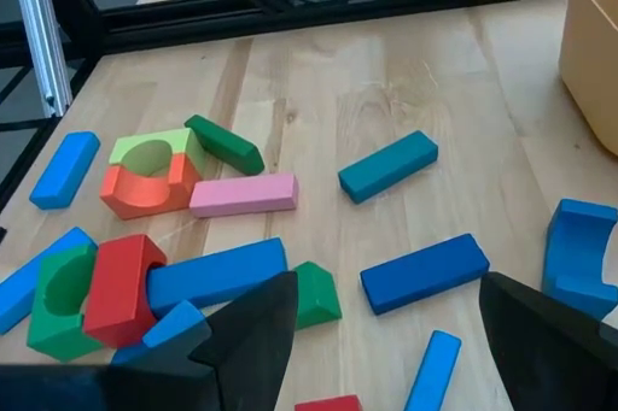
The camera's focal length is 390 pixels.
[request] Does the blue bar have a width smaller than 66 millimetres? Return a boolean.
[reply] true
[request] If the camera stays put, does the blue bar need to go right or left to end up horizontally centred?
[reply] left
